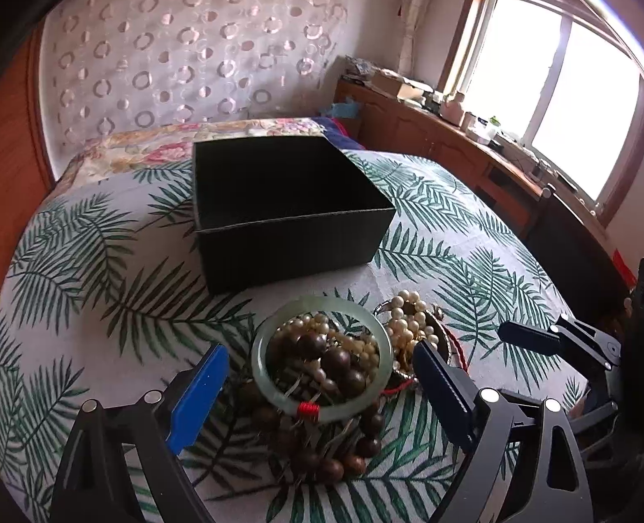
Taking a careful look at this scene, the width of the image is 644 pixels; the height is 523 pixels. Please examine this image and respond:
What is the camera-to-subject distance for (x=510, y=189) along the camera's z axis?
97.4 cm

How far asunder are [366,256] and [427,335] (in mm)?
74

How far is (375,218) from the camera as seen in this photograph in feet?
0.52

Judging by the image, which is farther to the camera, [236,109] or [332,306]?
[236,109]

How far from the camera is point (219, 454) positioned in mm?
92

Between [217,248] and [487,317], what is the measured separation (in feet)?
0.74

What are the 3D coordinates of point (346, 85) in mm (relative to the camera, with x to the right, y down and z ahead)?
(206, -1487, 1753)

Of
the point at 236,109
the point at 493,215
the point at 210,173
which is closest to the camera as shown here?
the point at 210,173

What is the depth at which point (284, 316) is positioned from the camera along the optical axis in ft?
0.44

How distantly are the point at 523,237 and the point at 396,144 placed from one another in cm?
116.3

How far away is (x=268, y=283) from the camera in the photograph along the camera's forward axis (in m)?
0.17

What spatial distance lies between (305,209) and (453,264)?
0.514ft

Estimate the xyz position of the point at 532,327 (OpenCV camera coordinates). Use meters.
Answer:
(0.152, 0.045, 0.131)

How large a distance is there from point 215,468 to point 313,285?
135 millimetres

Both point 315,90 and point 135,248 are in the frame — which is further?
point 315,90

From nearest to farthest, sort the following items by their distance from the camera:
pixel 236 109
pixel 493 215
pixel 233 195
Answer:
pixel 233 195
pixel 493 215
pixel 236 109

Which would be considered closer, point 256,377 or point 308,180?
point 256,377

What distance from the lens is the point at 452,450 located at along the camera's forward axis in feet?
0.36

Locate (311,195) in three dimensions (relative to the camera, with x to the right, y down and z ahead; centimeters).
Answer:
(-1.0, -6.6, 24.9)

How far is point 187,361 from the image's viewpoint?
122 millimetres

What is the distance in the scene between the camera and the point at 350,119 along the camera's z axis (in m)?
1.68

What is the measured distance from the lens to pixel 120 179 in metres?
0.22

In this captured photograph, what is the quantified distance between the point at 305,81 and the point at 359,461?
225.6cm
